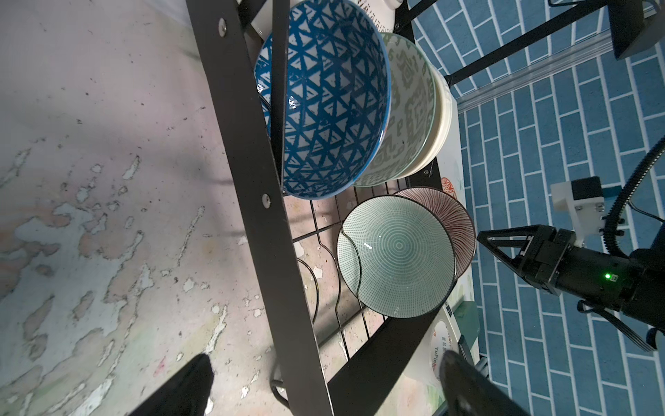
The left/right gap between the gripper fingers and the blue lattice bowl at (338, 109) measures 0.6 in right.
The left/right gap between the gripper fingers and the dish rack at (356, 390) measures 1.1 in right.
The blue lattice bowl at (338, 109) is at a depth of 7.5 in.
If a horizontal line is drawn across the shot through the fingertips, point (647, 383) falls below it.
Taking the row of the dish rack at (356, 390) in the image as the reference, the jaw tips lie above it.
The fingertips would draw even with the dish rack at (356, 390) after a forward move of 2.0 in.
